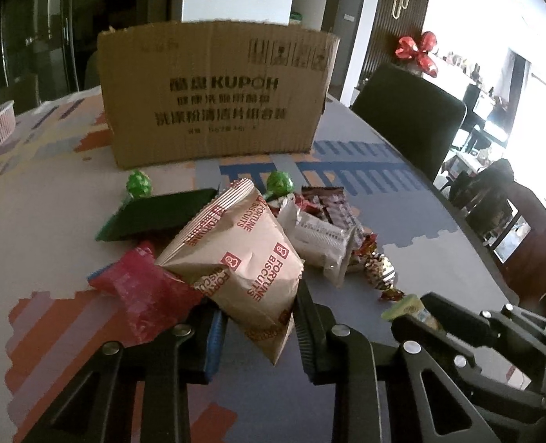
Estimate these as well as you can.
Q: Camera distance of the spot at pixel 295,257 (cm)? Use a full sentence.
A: Seen from the camera, the spot at pixel 295,257 lies at a depth of 11 centimeters.
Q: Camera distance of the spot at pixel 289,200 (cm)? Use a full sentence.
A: Seen from the camera, the spot at pixel 289,200 lies at a depth of 19 centimeters.
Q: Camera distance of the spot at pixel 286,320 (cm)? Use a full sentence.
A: Seen from the camera, the spot at pixel 286,320 lies at a depth of 10 centimeters.
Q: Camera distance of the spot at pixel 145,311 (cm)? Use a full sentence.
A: Seen from the camera, the spot at pixel 145,311 lies at a depth of 11 centimeters.
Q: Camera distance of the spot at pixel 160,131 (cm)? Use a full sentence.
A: Seen from the camera, the spot at pixel 160,131 lies at a depth of 21 centimeters.
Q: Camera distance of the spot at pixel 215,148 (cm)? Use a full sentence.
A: Seen from the camera, the spot at pixel 215,148 lies at a depth of 25 centimeters.
